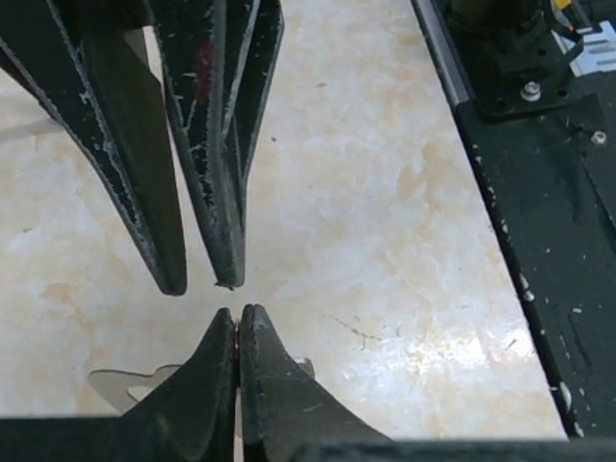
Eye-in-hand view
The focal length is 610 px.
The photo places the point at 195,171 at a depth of 13.2 cm.
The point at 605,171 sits 40.0 cm from the camera.
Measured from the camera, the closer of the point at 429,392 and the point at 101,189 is the point at 429,392.
